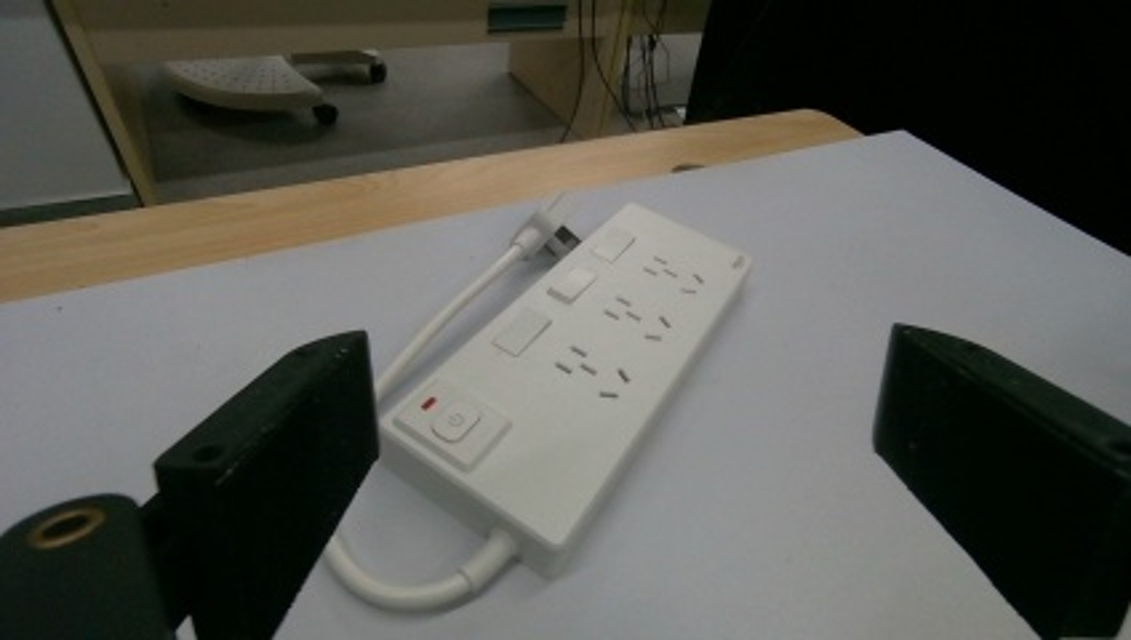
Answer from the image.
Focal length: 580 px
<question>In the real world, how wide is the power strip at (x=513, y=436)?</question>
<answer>Roughly 8.4 cm.</answer>
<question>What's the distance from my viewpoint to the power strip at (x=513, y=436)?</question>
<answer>Roughly 22.6 cm.</answer>
